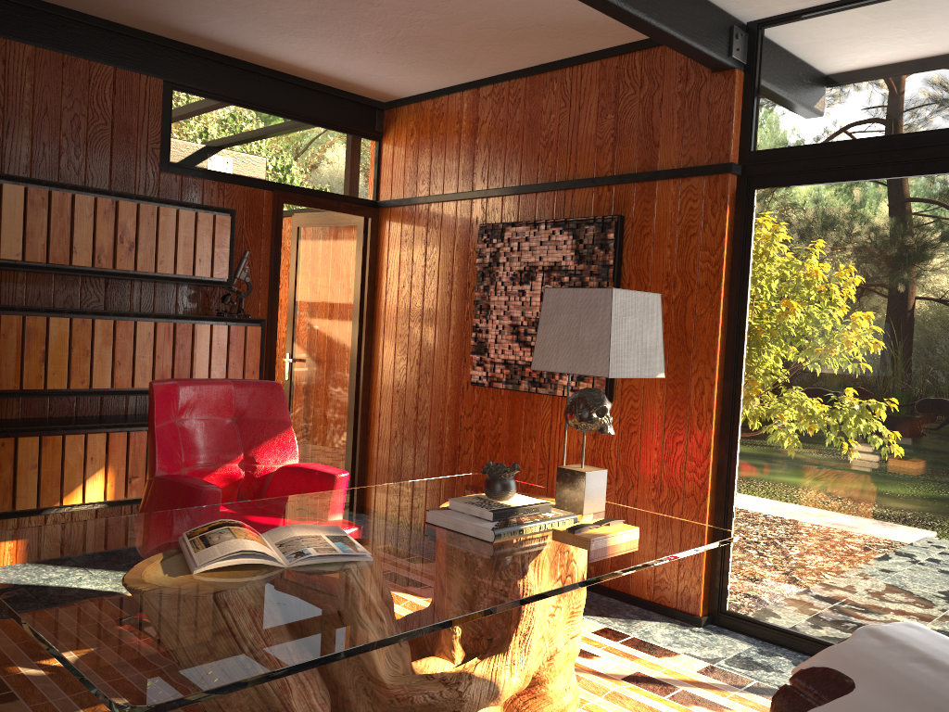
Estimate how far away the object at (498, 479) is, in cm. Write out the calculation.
Opposite edges: (500, 463), (500, 501)
True size ≈ 11.7 cm
Size in pixels = 501 − 463 = 38 px
Focal length ≈ 820 px
Distance = focal length × true size ÷ size in pixels = 820 × 11.7 ÷ 38 = 252.5 cm
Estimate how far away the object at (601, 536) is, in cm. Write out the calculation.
Opposite edges: (557, 541), (636, 526)
True size ≈ 23.0 cm
Size in pixels = √((636 − 557)² + (541 − 526)²) = 80 px
Distance = focal length × true size ÷ size in pixels = 820 × 23.0 ÷ 80 = 235.8 cm
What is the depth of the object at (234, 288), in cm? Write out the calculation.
Opposite edges: (246, 250), (240, 317)
True size ≈ 35.2 cm
Size in pixels = √((246 − 240)² + (317 − 250)²) = 67 px
Distance = focal length × true size ÷ size in pixels = 820 × 35.2 ÷ 67 = 430.8 cm
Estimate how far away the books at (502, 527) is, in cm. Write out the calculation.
Opposite edges: (426, 521), (577, 523)
True size ≈ 45.4 cm
Size in pixels = √((577 − 426)² + (523 − 521)²) = 151 px
Distance = focal length × true size ÷ size in pixels = 820 × 45.4 ÷ 151 = 246.5 cm
